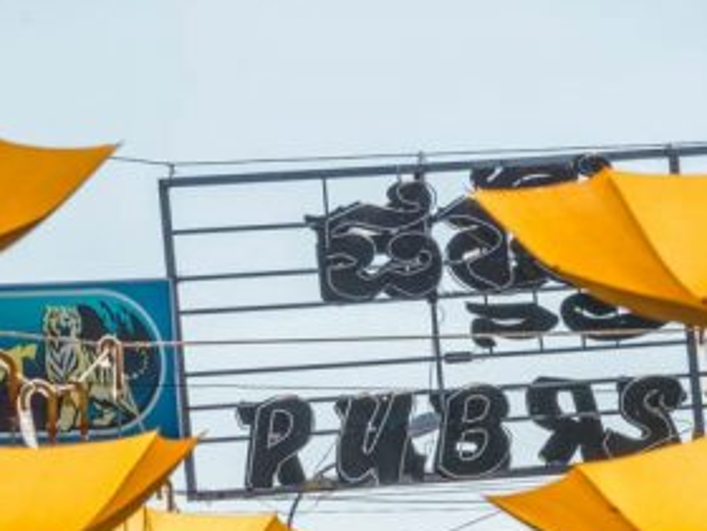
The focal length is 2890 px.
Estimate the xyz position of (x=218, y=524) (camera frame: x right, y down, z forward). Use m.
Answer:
(-0.62, 1.20, 13.40)

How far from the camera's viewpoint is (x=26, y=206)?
8.89 m

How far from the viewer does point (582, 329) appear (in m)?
25.4

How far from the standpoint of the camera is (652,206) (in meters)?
8.66

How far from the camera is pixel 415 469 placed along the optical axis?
81.8ft

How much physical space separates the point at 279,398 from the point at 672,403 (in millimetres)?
3503

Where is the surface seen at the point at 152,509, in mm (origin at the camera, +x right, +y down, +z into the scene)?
(-965, 1174, 13984)

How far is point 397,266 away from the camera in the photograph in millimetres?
25709

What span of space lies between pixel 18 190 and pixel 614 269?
1830mm

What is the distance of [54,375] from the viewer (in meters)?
21.7

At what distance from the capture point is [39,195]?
8917 mm

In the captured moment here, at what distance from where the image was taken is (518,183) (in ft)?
83.2

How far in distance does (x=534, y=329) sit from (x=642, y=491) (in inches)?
626

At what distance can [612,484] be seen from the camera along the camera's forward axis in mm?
9612

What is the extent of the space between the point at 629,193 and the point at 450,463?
53.4ft

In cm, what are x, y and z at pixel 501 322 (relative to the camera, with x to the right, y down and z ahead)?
(131, 50, 2567)

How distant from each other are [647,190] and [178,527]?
5142 millimetres
